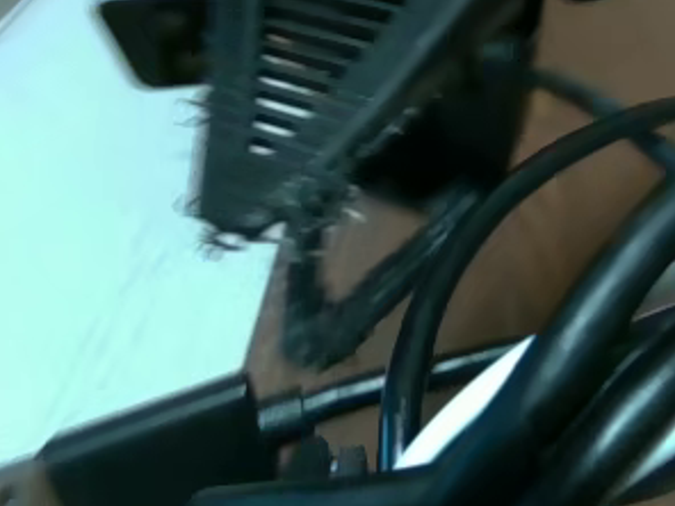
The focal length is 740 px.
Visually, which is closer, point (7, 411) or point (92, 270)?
point (7, 411)

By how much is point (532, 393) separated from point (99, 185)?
674 millimetres

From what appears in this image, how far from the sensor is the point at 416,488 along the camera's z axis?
7.6 centimetres

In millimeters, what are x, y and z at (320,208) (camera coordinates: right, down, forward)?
(-3, -8, 136)

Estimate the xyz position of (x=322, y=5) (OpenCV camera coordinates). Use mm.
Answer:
(-3, -49, 145)

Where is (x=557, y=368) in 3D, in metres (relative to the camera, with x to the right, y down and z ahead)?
(0.022, 0.011, 0.074)

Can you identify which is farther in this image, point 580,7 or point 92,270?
point 580,7

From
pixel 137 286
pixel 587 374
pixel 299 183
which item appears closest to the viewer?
pixel 587 374

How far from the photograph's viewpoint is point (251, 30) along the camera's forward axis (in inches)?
5.75

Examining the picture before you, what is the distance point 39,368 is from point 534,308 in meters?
0.379

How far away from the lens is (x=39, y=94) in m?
0.687

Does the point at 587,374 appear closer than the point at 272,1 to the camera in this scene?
Yes

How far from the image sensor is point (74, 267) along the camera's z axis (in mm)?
645

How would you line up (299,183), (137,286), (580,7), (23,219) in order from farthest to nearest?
1. (580,7)
2. (137,286)
3. (23,219)
4. (299,183)

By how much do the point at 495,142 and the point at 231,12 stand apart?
0.080 meters

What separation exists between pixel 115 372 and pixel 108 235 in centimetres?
12.8

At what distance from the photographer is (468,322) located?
570mm

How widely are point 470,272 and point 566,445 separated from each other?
543 millimetres

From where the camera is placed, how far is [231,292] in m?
0.780

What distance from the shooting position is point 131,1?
0.206 metres

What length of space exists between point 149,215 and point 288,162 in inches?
24.49

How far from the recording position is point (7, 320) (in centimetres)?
58.1

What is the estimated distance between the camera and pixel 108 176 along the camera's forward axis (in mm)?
712
